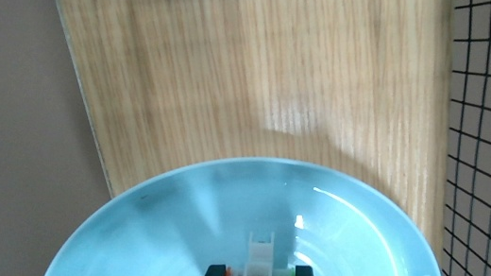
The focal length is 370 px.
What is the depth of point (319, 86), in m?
0.156
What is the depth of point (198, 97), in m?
0.150
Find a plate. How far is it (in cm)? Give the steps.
Location: (140, 256)
Edges: (54, 257), (430, 248)
Span in the image = √((430 - 54)² + (257 - 248)²) = 376 px
Actual span ≈ 14.8 cm
Distance from the camera = focal length · actual span / span in the image = 370 · 14.8 / 376 = 14.6 cm
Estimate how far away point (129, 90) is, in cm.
14.5
